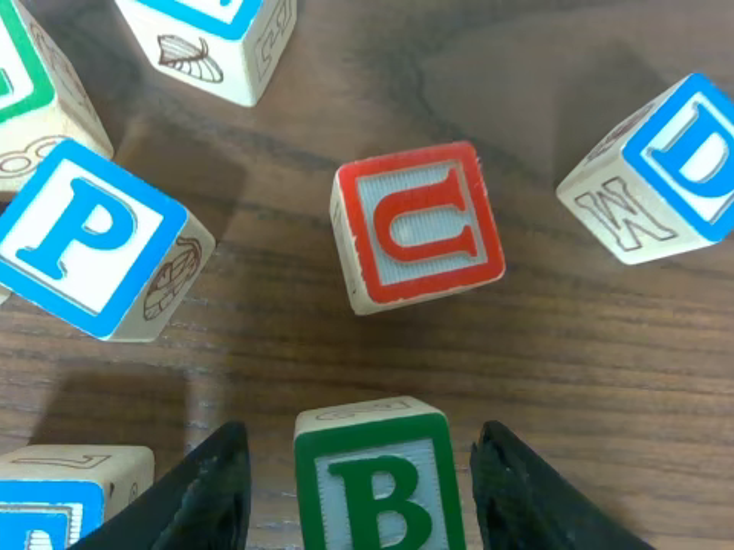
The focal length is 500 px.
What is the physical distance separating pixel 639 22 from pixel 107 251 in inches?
6.29

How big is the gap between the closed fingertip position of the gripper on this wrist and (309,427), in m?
0.01

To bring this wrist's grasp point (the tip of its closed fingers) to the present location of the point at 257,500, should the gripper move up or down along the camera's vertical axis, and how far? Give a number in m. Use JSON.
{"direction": "down", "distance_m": 0.020}

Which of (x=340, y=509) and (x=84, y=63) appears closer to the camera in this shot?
(x=340, y=509)

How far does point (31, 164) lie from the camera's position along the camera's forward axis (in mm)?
110

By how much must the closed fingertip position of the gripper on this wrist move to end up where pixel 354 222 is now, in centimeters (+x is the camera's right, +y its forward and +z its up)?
(0.0, 0.4, 4.4)

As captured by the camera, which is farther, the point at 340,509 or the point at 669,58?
the point at 669,58

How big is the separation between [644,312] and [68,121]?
5.86 inches

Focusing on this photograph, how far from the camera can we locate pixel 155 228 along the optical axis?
0.09 metres

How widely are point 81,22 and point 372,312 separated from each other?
0.354ft

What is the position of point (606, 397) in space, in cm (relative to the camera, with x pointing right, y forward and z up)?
(6.3, 13.2, -3.3)

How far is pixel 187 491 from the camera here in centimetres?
6.9

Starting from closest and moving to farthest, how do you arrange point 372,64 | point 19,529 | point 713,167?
point 19,529 → point 713,167 → point 372,64

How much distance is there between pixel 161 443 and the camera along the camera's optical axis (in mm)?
117

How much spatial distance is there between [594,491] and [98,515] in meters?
0.12

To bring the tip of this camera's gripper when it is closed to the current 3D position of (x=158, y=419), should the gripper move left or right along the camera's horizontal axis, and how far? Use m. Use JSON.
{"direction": "left", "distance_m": 0.048}

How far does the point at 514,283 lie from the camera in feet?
0.44

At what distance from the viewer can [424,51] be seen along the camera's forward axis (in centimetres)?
13.9

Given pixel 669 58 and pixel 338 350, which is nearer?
pixel 338 350

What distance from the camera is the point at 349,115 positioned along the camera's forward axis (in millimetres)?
134

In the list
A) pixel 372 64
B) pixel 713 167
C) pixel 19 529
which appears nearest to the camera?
pixel 19 529

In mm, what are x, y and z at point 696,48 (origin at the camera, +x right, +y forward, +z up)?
(100, 151, 69)

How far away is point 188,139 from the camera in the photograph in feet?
0.42

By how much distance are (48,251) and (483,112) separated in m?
0.11

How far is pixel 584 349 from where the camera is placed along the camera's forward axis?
0.13m

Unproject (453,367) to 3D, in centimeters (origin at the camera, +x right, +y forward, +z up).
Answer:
(2.2, 12.8, -2.4)

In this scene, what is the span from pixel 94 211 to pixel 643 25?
0.16 metres
